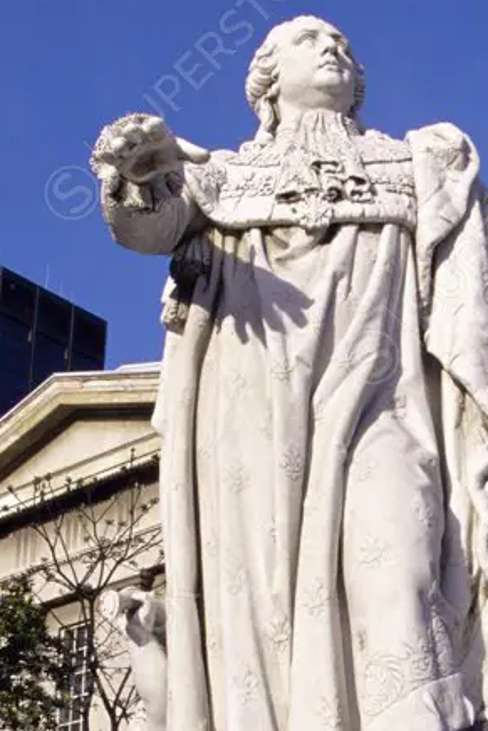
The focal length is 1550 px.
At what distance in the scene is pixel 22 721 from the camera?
24.4 meters

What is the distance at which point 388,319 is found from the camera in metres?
5.91

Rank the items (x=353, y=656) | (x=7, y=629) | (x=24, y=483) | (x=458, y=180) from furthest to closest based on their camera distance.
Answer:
1. (x=24, y=483)
2. (x=7, y=629)
3. (x=458, y=180)
4. (x=353, y=656)

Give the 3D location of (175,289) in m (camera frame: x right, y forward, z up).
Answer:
(-0.26, 6.12, 0.29)

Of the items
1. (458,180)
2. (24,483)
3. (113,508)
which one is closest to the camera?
(458,180)

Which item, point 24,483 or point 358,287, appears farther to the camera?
point 24,483

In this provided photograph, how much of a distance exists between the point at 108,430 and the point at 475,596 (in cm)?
3066

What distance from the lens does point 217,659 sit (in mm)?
5510

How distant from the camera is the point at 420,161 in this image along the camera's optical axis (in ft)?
20.6

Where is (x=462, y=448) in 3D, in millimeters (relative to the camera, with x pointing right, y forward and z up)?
(813, 5775, -306)

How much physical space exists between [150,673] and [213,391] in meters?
1.09

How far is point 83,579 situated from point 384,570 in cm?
2159

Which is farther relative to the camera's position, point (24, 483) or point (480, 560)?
point (24, 483)

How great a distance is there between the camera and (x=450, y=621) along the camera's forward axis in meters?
5.33

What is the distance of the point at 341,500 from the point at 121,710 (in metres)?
19.7

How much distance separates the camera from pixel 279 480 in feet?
18.2

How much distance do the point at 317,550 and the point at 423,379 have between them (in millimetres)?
899

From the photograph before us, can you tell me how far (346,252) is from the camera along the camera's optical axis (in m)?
6.02

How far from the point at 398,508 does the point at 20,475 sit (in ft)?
109

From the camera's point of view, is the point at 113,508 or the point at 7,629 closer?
the point at 7,629

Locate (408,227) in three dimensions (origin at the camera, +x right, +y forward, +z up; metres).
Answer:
(0.64, 6.14, 0.54)

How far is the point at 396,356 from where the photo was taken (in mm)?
5867

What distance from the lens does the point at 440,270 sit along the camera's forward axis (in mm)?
6096
